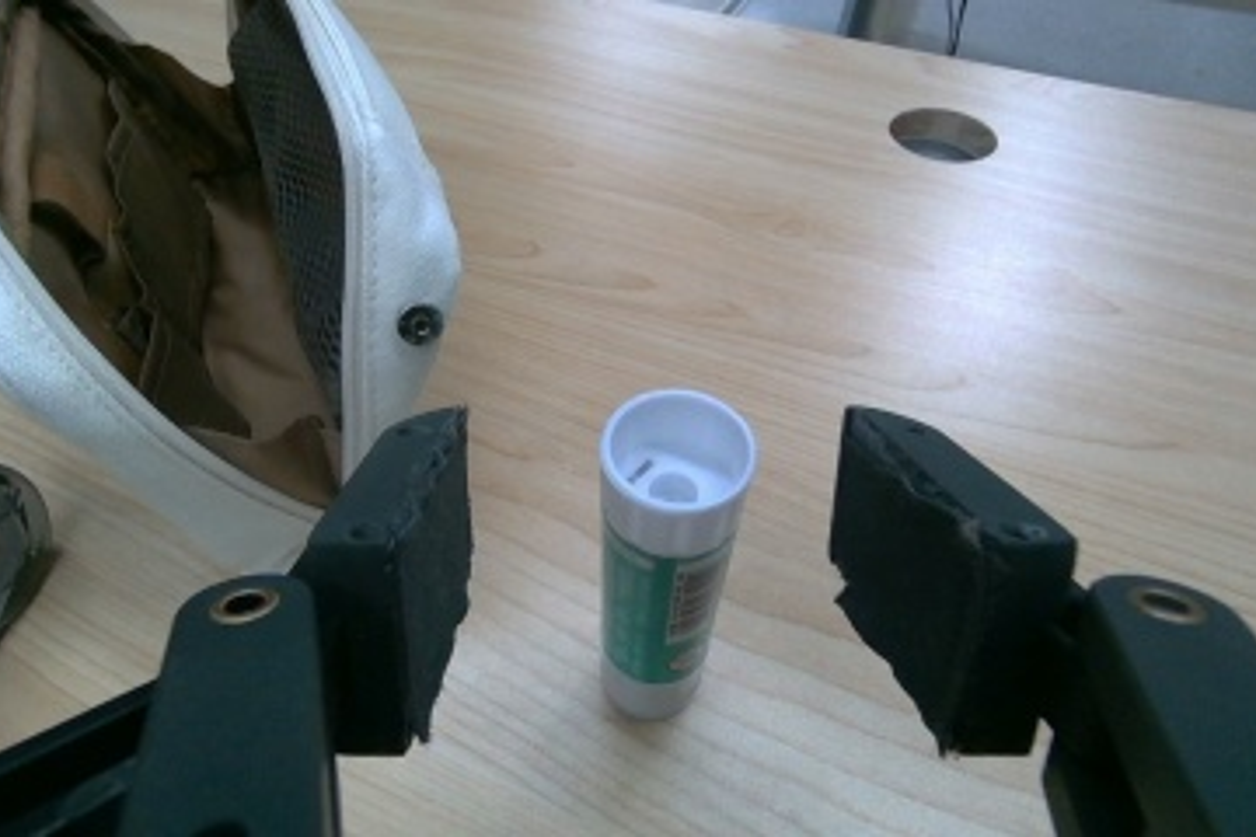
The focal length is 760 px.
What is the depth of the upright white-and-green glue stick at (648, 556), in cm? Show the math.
True size ≈ 2.3 cm
Edge pixels: (601, 556), (730, 556)
Apparent size = 730 - 601 = 129 px
Distance = focal length * true size / apparent size = 760 * 2.3 / 129 = 13.6 cm
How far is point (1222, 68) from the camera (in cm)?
163.0
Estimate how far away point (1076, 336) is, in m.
0.271
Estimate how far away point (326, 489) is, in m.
0.188
